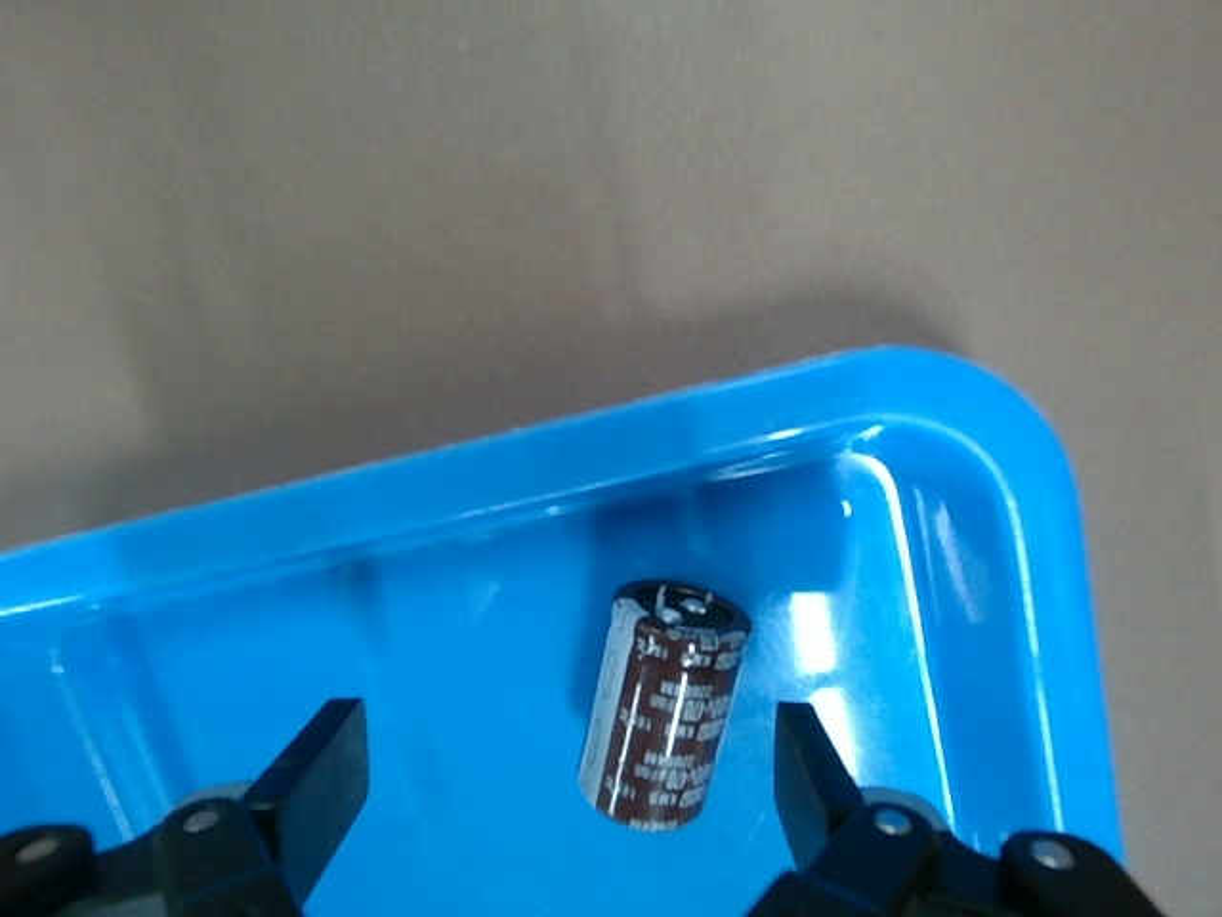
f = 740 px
Is the capacitor small enough across to fit a 1 cm opening?
nope
Please tell me the depth of the capacitor as seen from the camera.
14.7 cm
